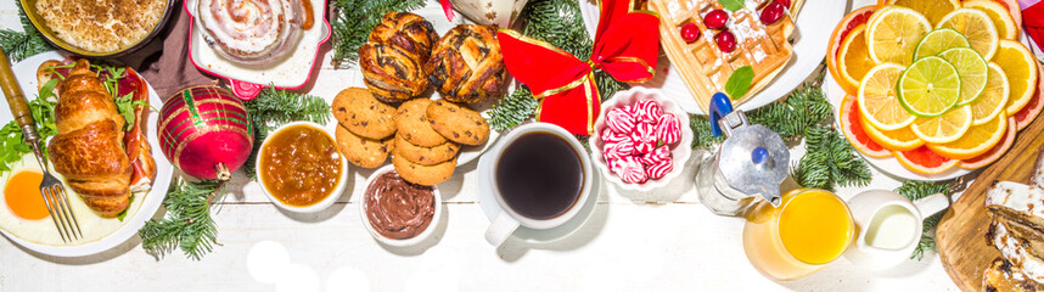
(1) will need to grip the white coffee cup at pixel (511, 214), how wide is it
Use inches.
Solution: around 3.5 in
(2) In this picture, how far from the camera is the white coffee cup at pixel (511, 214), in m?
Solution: around 0.611 m
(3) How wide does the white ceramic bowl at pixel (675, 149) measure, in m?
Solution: around 0.090 m
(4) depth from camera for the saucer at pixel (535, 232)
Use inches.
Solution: around 26.1 in
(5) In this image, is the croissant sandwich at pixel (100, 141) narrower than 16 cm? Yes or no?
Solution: yes
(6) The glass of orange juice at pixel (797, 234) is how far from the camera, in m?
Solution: around 0.652 m
